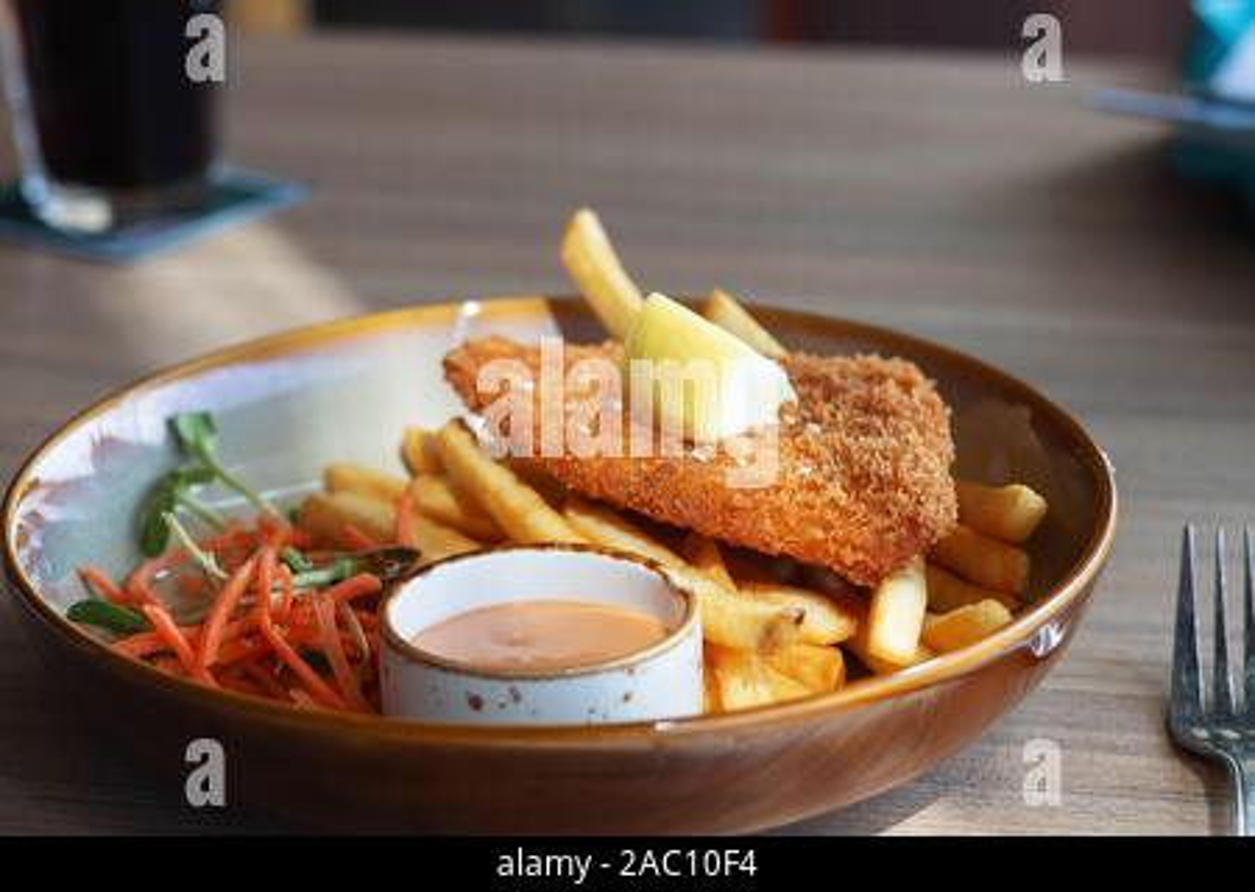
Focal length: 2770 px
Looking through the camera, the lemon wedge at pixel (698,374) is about 659 mm away.
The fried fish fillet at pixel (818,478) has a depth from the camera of 637 mm.
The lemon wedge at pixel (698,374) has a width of 28 mm.
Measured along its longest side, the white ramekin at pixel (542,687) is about 67 mm.
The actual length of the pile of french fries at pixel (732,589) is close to 164 mm.
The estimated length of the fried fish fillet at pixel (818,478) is 119 mm.
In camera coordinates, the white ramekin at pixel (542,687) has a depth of 556 mm.
